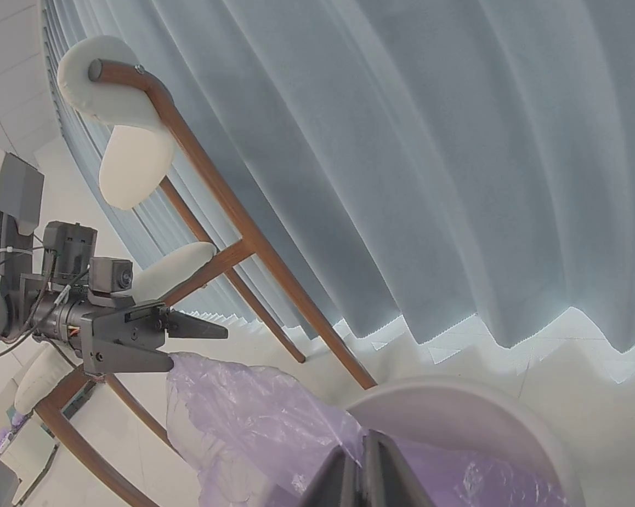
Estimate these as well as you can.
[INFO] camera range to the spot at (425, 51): 29.5 cm
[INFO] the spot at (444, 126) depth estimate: 31.9 cm
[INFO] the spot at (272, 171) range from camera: 63.4 cm
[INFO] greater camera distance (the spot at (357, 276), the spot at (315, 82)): The spot at (357, 276)
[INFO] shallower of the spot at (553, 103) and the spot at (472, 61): The spot at (553, 103)
